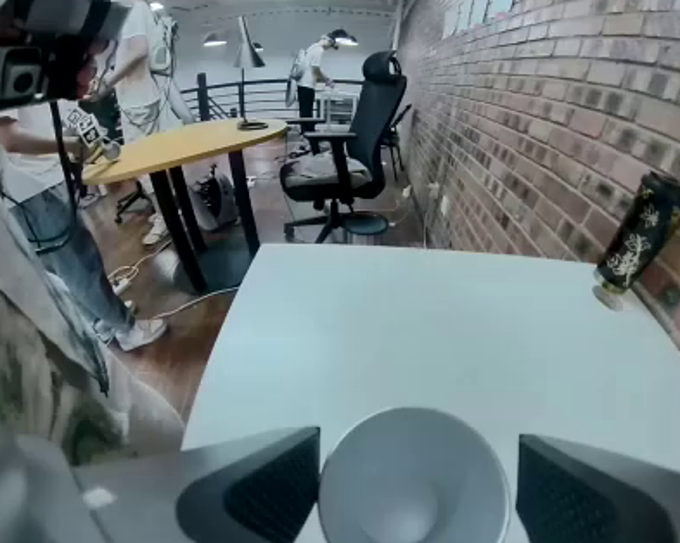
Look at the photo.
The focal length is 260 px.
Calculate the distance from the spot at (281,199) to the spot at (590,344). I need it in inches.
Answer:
Estimated: 95.1 in.
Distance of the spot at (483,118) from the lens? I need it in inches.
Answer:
I'd estimate 36.3 in.
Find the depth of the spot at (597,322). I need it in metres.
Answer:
Maybe 0.224 m.
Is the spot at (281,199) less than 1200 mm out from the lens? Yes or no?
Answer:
no
